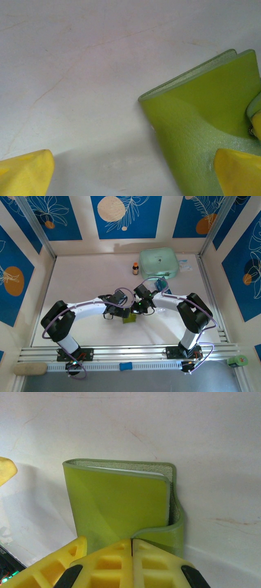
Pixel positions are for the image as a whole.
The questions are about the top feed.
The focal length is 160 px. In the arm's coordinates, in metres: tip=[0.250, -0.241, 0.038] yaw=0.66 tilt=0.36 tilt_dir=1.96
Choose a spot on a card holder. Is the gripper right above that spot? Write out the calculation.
Card holder: at (196, 131)
Going straight down, the gripper lands at: (130, 143)
Error right in the image ~ 0.042 m
Error up in the image ~ 0.012 m
Image right, in the arm's axes = (cos(yaw), sin(yaw)) = (cos(0.66), sin(0.66)) = (0.790, 0.613)
Image up, in the arm's axes = (-sin(yaw), cos(yaw)) = (-0.613, 0.790)
Move = error right * image right + error up * image up = 0.042 * (0.790, 0.613) + 0.012 * (-0.613, 0.790) = (0.026, 0.035) m
Goal = tip + move = (0.250, -0.241) + (0.026, 0.035) = (0.276, -0.206) m
Distance to move = sqrt(0.026**2 + 0.035**2) = 0.044 m
Lined up (within 0.02 m)? 0.044 >= 0.02, so no
